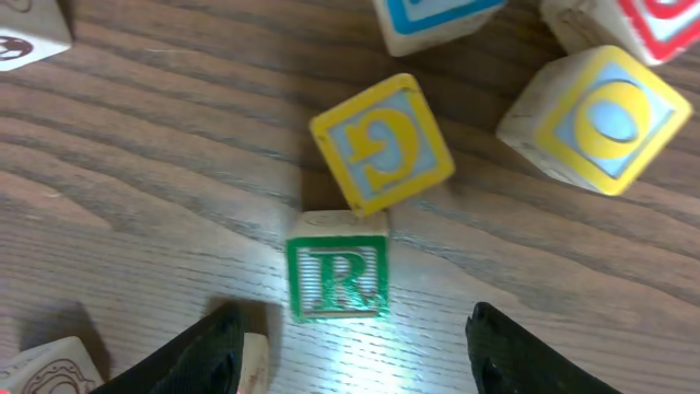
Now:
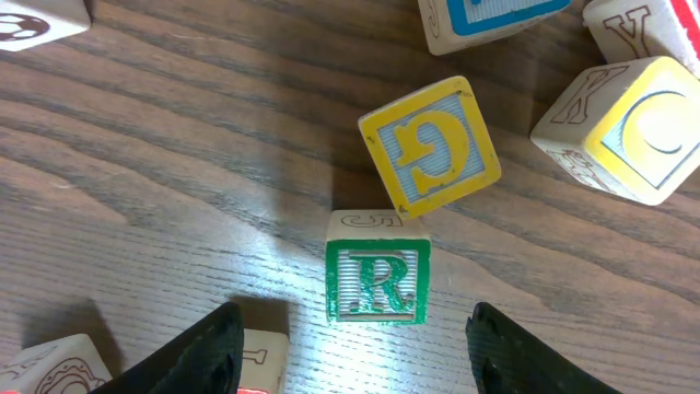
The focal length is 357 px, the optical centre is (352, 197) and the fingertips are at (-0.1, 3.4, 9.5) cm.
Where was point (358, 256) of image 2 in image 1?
[317, 254]
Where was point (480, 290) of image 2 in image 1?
[456, 289]
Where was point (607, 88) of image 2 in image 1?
[556, 79]
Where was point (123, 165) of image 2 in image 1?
[106, 174]
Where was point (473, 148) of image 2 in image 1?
[423, 144]
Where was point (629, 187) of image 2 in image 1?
[586, 178]
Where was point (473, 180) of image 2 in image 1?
[425, 175]
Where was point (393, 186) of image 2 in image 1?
[346, 184]
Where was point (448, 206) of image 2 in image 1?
[416, 204]
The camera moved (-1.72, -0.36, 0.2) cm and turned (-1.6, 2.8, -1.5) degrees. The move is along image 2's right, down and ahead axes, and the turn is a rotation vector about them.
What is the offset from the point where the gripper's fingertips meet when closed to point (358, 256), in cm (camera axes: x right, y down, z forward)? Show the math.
Same point in image 1: (317, 254)
Lens distortion: small
With the camera's turn undone = (317, 254) rotated by (1.6, -2.8, 1.5) degrees = (298, 243)
Shift in x = 298 − 358 = -60 px
Pixels from centre = 298 − 352 = -54 px
Depth = (focal length × move right − pixels from centre × move ahead) / shift = (357 × (-1.72) − (-54) × 0.2) / (-60) = (-614.04 − (-10.8)) / (-60) = -603.24 / (-60) = 10.1 cm
Right of the camera = (x − centre x) × depth / focal length = (358 − 352) × 10.1 / 357 = 0.2 cm
Down from the camera = (y − centre y) × depth / focal length = (256 − 197) × 10.1 / 357 = 1.7 cm
From the fingertips = (right, down, depth) − fingertips = (0.2, 1.7, 10.1) − (-0.1, 3.4, 9.5) = (0.3, -1.7, 0.6) cm
If I closed now, would that point be between the fingertips? maybe
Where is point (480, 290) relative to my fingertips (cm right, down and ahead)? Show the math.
Same point in image 1: (456, 289)
Lens distortion: small
With the camera's turn undone = (456, 289) rotated by (1.6, -2.8, 1.5) degrees = (434, 280)
Shift in x = 434 − 480 = -46 px
Pixels from centre = 434 − 352 = 82 px
Depth = (focal length × move right − pixels from centre × move ahead) / shift = (357 × (-1.72) − 82 × 0.2) / (-46) = (-614.04 − 16.4) / (-46) = -630.44 / (-46) = 13.7 cm
Right of the camera = (x − centre x) × depth / focal length = (480 − 352) × 13.7 / 357 = 4.9 cm
Down from the camera = (y − centre y) × depth / focal length = (290 − 197) × 13.7 / 357 = 3.6 cm
From the fingertips = (right, down, depth) − fingertips = (4.9, 3.6, 13.7) − (-0.1, 3.4, 9.5) = (5.0, 0.2, 4.2) cm
If I closed now, would that point be between the fingertips? no
